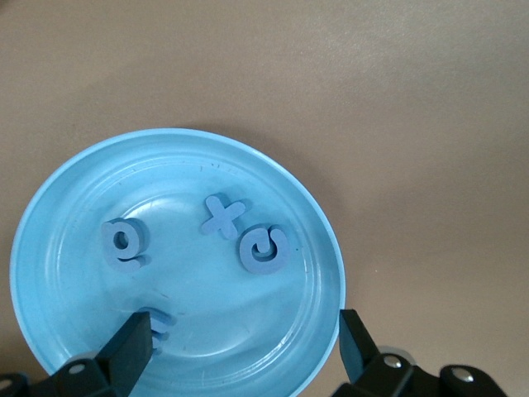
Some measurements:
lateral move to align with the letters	right by 1 cm
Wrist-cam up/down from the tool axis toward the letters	up
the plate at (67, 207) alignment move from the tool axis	left by 11 cm, then up by 5 cm
